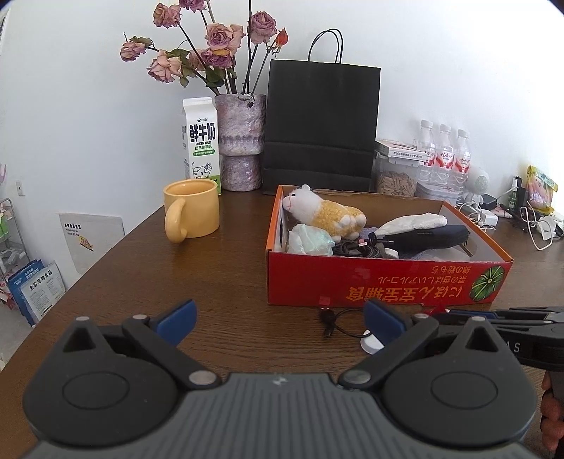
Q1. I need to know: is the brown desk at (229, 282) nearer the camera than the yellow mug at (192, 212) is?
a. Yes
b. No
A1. a

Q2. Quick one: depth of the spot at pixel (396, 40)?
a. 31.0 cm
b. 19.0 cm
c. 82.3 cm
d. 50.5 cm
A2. d

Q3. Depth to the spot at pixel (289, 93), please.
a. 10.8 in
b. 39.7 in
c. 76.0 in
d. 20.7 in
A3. d

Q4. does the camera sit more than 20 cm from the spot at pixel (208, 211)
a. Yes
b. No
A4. a

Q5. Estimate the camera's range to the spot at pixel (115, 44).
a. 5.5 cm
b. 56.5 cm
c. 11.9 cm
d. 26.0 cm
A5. b

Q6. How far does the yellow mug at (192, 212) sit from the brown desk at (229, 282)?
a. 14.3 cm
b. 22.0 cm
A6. a

